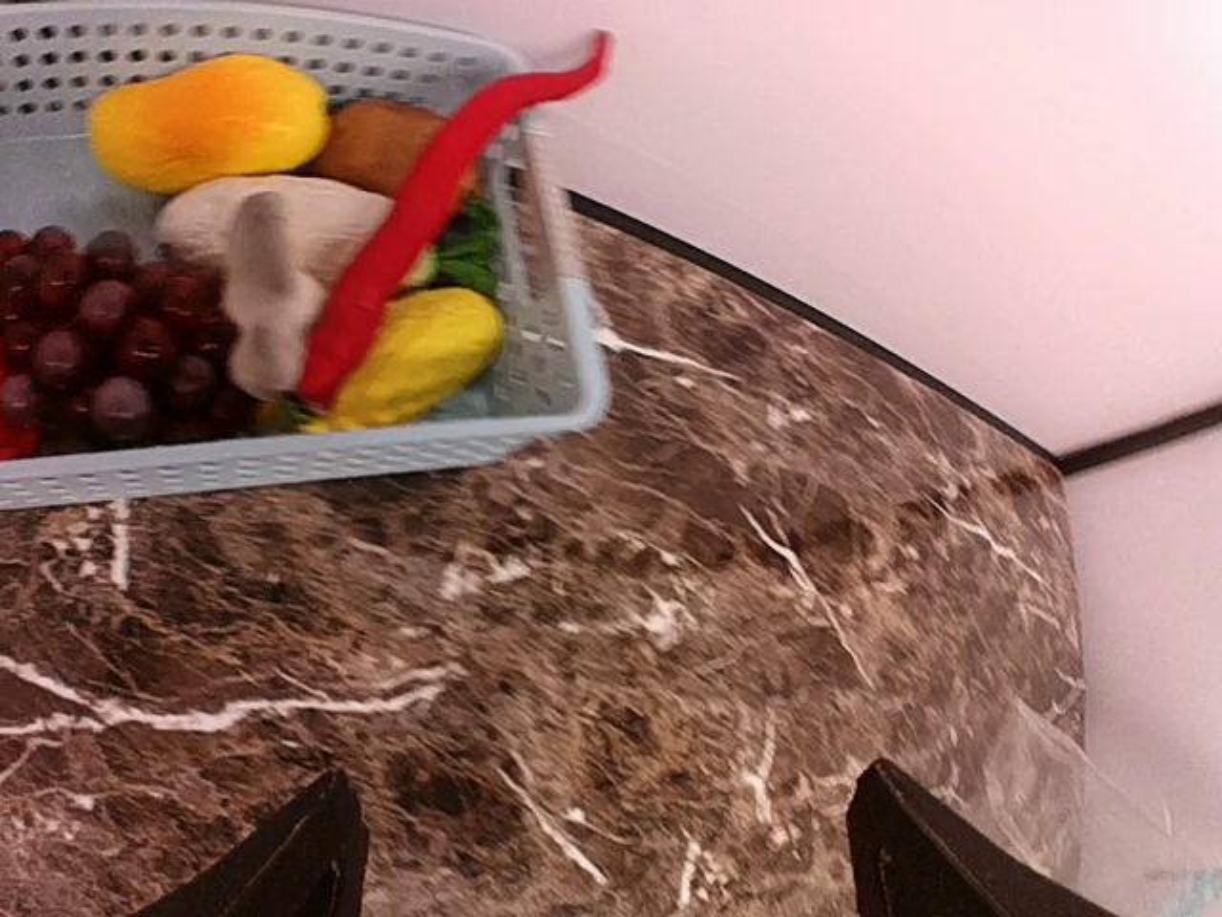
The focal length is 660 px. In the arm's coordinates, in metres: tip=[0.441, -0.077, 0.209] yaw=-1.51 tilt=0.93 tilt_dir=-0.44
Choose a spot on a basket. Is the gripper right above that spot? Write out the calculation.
Basket: pixel (58, 176)
Where the gripper would land: (357, 731)
Offset right in the image ≈ -0.191 m
Offset up in the image ≈ 0.228 m
Image right, in the arm's axes = (cos(yaw), sin(yaw)) = (cos(-1.51), sin(-1.51)) = (0.061, -0.998)
Image up, in the arm's axes = (-sin(yaw), cos(yaw)) = (0.998, 0.061)
Move = offset right × image right + offset up × image up = -0.191 × (0.061, -0.998) + 0.228 × (0.998, 0.061) = (0.216, 0.205) m
New position = tip + move = (0.441, -0.077) + (0.216, 0.205) = (0.657, 0.128) m
Length of the move = √(0.216² + 0.205²) = 0.298 m
Lined up (within 0.02 m)? 0.298 ≥ 0.02, so no
